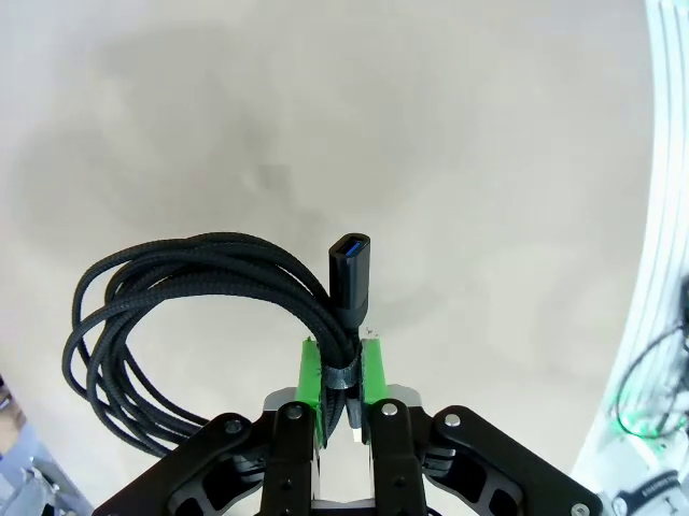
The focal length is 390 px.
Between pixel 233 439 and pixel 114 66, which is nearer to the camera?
pixel 233 439

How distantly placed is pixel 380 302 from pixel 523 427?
183mm

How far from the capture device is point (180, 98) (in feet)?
0.638

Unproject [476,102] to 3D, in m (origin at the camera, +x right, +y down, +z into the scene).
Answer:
(0.074, -0.090, 0.193)

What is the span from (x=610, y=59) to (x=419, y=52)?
12.6 cm

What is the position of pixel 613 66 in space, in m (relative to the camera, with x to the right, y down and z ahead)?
(0.167, -0.123, 0.177)

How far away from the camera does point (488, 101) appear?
0.632ft

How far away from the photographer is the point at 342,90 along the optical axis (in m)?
0.193

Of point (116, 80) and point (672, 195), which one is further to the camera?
point (672, 195)

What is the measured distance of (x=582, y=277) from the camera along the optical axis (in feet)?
0.769

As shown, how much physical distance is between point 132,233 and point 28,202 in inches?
3.91

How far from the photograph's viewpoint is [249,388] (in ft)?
0.903

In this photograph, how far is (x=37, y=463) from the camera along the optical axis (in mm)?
1810

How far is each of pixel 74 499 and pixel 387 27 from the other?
3179mm

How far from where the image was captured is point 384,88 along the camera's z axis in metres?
0.193

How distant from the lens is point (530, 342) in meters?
0.255

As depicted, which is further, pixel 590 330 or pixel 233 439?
pixel 590 330
